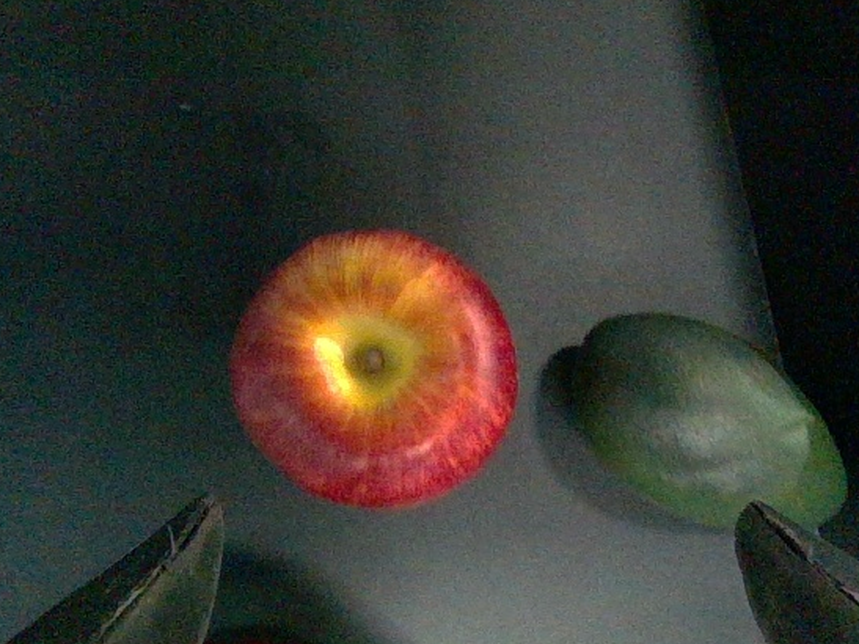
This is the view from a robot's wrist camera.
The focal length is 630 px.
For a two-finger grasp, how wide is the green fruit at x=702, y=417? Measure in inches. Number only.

2.2

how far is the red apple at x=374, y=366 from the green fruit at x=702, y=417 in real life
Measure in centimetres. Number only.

9.6

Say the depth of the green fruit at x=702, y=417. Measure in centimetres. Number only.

17.9

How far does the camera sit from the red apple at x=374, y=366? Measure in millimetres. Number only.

157

